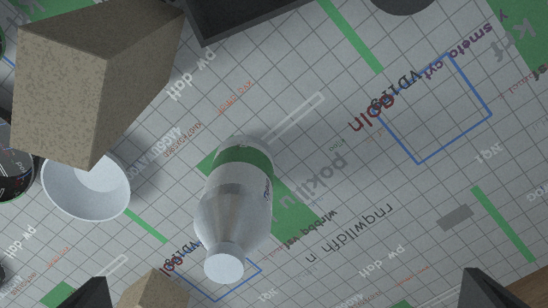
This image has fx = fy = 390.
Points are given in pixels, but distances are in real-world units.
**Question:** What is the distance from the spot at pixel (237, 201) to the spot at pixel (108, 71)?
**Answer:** approximately 0.149 m

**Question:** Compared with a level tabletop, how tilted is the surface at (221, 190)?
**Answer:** approximately 90°

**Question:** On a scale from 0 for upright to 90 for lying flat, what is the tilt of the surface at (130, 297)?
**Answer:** approximately 0°

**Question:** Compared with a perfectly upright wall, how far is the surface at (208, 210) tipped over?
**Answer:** approximately 31°

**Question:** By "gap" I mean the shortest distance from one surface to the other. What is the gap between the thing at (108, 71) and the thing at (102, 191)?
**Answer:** approximately 0.083 m

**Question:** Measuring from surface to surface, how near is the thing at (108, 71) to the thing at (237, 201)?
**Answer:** approximately 0.084 m

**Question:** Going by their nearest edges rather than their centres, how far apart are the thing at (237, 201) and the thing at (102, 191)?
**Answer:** approximately 0.088 m

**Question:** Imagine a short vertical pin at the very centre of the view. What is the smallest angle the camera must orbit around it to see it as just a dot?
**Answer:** approximately 27°

